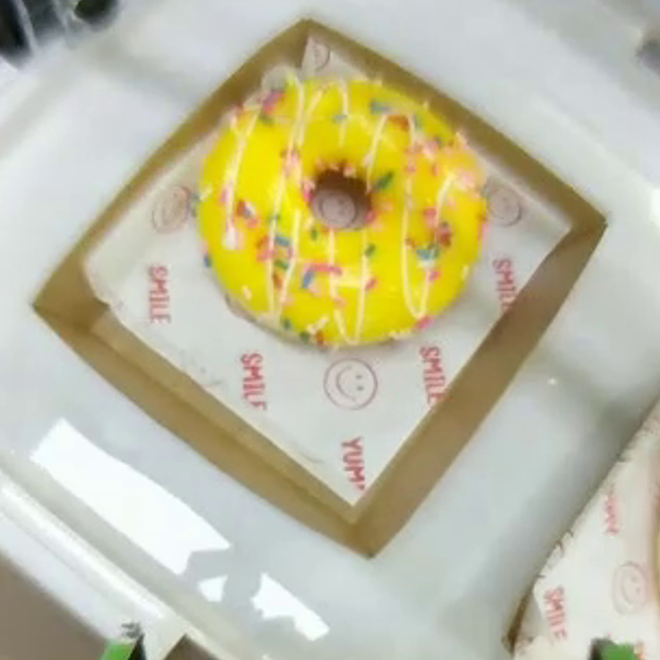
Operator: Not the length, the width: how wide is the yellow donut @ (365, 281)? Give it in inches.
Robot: 3.5 inches
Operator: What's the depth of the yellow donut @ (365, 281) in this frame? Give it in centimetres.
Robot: 23.3 centimetres
